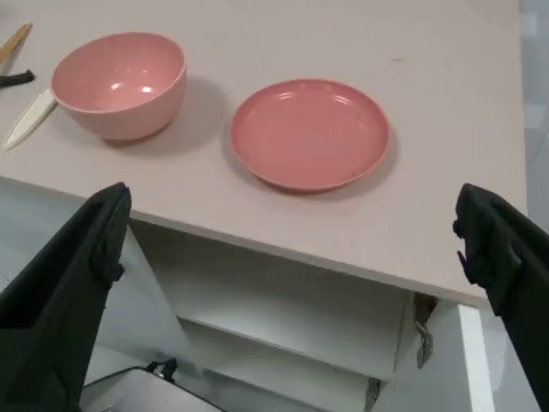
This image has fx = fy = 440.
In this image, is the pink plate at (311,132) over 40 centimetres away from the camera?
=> Yep
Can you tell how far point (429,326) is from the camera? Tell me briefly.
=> From the lens, point (429,326) is about 45.1 centimetres away.
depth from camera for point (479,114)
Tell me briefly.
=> The camera is separated from point (479,114) by 49.0 centimetres.
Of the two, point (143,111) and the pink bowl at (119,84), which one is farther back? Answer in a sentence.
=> Comparing how far point (143,111) and the pink bowl at (119,84) are from the camera, the farther is the pink bowl at (119,84).
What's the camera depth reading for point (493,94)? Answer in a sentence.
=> The estimated depth of point (493,94) from the camera is 51.2 centimetres.
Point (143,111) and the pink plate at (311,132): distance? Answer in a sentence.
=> The estimated distance from the pink plate at (311,132) to point (143,111) is 18.1 centimetres.
